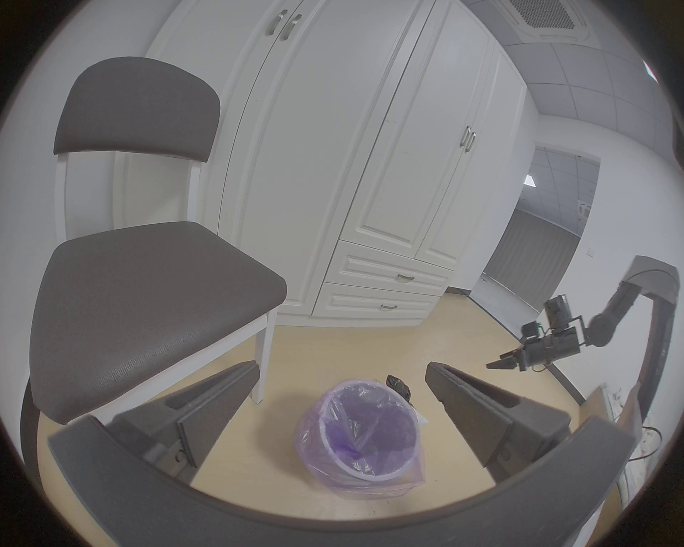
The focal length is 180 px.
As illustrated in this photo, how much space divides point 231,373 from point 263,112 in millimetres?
594

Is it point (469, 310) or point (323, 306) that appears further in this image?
point (469, 310)

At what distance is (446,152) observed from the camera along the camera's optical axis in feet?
1.98

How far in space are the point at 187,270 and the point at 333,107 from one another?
0.56m

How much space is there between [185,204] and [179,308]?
1.248 ft

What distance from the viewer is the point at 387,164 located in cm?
56.7

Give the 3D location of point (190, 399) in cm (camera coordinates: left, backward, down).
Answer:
(5.5, -4.7, 4.6)

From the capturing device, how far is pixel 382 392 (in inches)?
15.47

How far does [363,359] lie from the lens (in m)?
0.78

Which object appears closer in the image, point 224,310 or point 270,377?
point 224,310

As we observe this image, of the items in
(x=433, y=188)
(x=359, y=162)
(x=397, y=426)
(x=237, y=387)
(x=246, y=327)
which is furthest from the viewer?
(x=433, y=188)

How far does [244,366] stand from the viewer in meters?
0.08

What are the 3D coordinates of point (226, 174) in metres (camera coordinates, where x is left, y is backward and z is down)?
(0.324, -0.430, -0.280)

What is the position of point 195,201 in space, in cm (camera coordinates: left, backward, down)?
(38.7, -38.9, -19.2)

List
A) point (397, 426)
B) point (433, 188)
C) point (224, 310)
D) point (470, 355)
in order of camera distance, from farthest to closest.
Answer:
point (470, 355) → point (433, 188) → point (397, 426) → point (224, 310)

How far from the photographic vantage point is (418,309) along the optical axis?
1.06 metres

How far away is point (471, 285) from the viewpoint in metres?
2.28

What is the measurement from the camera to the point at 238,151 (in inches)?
16.12

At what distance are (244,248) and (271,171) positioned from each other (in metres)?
0.26

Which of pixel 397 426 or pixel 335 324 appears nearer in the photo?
pixel 397 426

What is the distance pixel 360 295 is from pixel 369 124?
66.7 centimetres

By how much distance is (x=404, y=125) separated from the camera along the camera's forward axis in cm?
50.5

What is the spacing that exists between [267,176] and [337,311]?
0.62 meters
